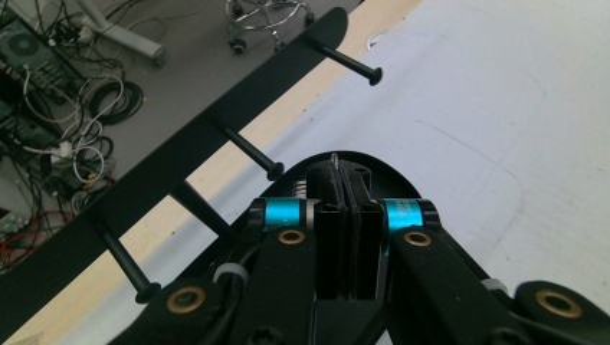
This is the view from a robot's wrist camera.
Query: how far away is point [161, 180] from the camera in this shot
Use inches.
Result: 5.5 in.
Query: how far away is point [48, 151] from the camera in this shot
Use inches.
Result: 48.0 in.
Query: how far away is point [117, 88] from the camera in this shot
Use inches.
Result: 54.7 in.
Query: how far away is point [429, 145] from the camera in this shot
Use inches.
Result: 13.2 in.
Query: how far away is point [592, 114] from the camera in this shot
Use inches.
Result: 13.1 in.
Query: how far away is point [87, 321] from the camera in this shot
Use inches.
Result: 11.6 in.
